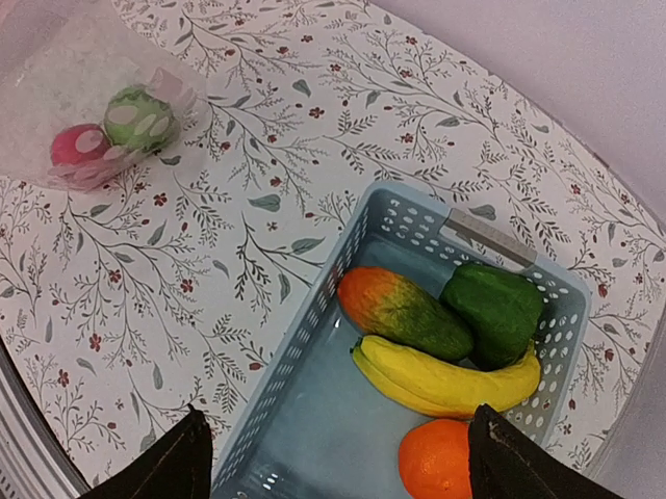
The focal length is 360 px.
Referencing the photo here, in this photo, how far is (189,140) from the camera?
376mm

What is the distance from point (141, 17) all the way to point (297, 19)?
29.5cm

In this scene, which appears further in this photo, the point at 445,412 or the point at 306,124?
the point at 306,124

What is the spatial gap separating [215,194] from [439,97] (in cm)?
28.9

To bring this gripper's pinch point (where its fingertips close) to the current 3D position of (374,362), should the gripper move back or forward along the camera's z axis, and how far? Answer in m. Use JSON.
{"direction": "forward", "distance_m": 0.162}

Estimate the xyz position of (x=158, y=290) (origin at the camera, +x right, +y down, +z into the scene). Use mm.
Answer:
(-174, 43, 320)

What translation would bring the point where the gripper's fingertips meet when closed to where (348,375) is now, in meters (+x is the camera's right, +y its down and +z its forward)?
(0.010, 0.060, 0.202)

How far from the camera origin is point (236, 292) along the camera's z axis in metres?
0.32

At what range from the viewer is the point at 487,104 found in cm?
39.9

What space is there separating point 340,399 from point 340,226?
6.38 inches

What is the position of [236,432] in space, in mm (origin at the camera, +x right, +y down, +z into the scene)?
(-64, 122, 205)

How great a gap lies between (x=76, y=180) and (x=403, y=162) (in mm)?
356

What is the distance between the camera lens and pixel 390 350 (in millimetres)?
251

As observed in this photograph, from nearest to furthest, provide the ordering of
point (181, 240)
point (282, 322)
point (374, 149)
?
point (282, 322) → point (181, 240) → point (374, 149)

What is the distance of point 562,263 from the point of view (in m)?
0.33

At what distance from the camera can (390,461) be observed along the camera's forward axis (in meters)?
0.27

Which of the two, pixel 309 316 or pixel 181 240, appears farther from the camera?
pixel 181 240

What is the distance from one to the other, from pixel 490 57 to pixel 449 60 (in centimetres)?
6.5

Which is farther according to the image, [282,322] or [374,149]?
[374,149]

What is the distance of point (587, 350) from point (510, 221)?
0.17 meters

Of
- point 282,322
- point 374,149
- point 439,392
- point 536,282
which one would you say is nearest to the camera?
point 439,392

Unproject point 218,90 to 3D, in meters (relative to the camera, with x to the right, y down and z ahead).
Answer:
(-0.146, -0.196, 0.401)

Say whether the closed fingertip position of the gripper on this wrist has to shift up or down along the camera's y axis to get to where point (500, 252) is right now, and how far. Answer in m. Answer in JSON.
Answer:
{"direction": "up", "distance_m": 0.048}

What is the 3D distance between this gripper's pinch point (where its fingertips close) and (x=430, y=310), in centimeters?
18.1

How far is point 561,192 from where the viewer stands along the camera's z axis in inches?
14.17

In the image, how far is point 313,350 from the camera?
30.2 cm

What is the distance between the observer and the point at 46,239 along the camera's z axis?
336mm
